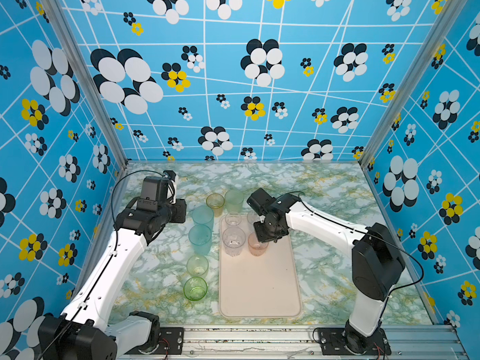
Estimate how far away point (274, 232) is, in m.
0.753
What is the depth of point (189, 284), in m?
0.801
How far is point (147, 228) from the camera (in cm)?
53.5
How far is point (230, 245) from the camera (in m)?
0.945
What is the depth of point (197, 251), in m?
0.939
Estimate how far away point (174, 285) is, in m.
0.863
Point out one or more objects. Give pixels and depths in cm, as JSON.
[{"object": "large clear plastic cup", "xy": [233, 240], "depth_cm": 95.0}, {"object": "pale green plastic cup", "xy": [197, 265], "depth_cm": 89.7}, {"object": "bright green plastic cup", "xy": [195, 288], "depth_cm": 85.3}, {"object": "amber yellow plastic cup", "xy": [216, 201], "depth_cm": 103.4}]
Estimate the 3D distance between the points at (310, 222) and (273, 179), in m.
0.597
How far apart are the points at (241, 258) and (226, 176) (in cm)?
39.8
